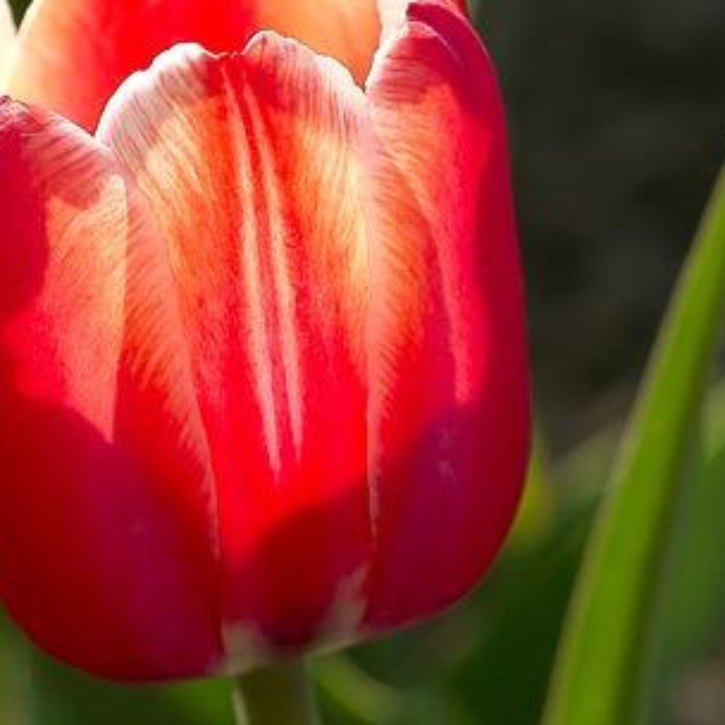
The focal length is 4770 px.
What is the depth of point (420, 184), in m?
0.376
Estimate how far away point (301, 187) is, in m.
0.375
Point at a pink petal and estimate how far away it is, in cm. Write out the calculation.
Location: (440, 320)
Endpoints: (440, 8), (440, 606)
Size in pixels = 606 - 8 = 598 px
Physical size ≈ 4.8 cm
Depth = focal length * physical size / size in pixels = 4770 * 4.8 / 598 = 38.3 cm
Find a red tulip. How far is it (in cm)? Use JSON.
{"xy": [201, 275], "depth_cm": 37.6}
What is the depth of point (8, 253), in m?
0.375
